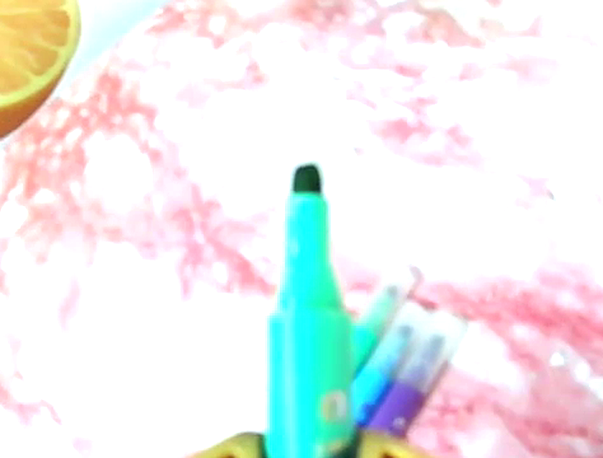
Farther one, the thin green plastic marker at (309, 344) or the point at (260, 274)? point at (260, 274)
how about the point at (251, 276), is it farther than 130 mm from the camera Yes
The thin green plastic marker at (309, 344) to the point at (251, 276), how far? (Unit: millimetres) 208
